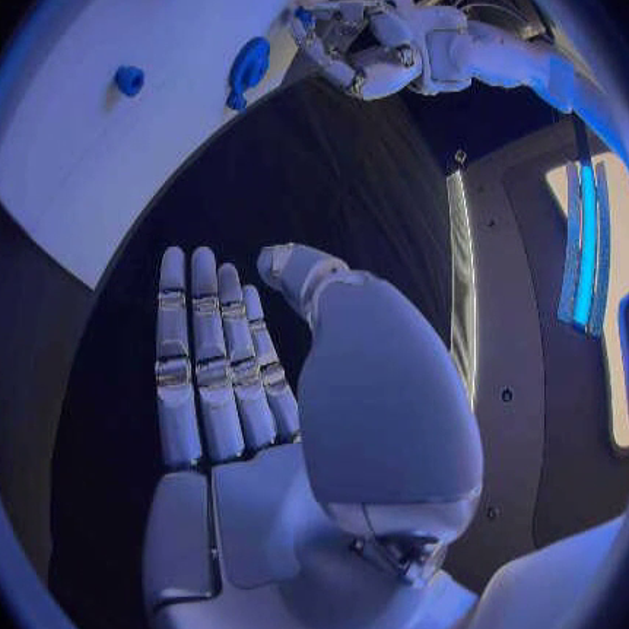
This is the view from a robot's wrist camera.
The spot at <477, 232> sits 166 centimeters from the camera.
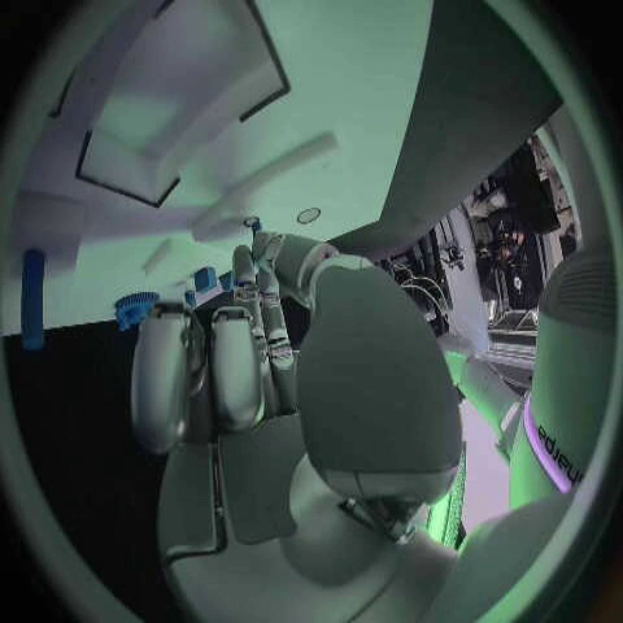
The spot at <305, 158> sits 9 centimeters from the camera.
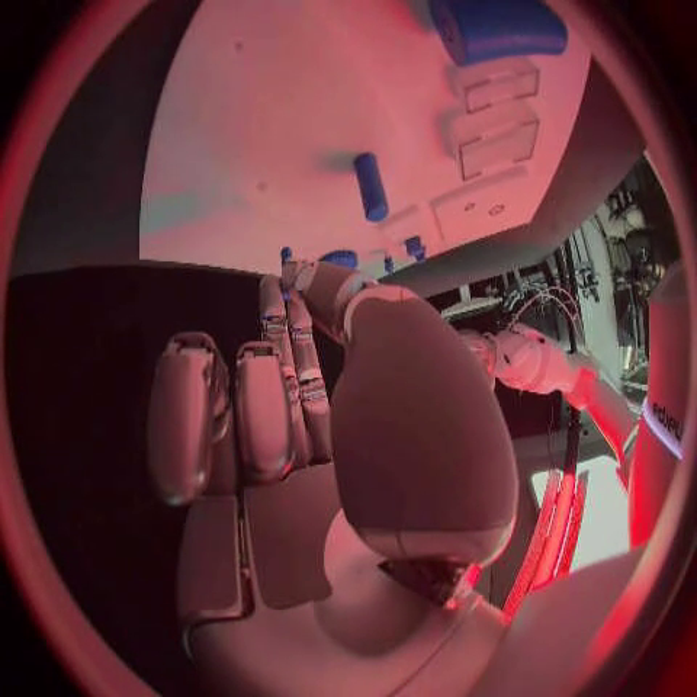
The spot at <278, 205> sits 15 centimeters from the camera.
